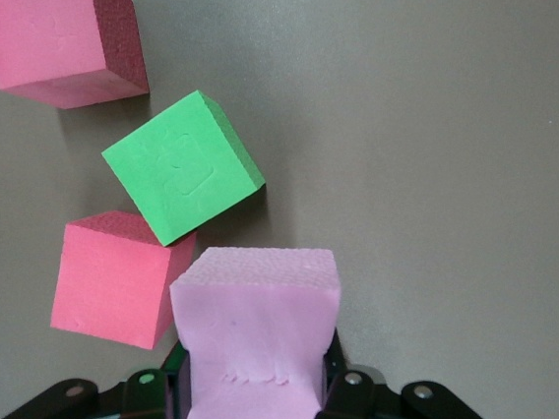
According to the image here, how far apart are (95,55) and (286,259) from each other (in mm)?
143

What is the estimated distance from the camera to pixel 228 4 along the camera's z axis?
0.25m

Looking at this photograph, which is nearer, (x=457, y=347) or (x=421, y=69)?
(x=421, y=69)

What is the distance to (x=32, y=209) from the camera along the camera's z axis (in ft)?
0.88

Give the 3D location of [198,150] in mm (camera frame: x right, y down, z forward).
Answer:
(-42, -30, 199)

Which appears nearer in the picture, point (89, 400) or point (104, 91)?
point (89, 400)

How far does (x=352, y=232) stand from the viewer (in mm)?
264

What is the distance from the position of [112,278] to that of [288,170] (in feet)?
0.42

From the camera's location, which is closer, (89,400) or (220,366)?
(89,400)

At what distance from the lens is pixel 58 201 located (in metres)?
0.27

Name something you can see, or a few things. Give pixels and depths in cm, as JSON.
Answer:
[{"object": "pink block", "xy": [256, 320], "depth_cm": 13.2}, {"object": "green cube", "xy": [182, 167], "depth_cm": 20.0}]

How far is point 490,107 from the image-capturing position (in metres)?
0.25

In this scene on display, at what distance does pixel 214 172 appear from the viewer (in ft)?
0.66

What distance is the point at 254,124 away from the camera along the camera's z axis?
0.26 metres

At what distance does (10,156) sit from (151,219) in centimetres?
13.7

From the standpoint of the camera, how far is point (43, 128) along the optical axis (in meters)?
0.26

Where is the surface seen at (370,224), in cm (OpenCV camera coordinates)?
(6.3, 1.1, 26.3)

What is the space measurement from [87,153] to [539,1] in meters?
0.31
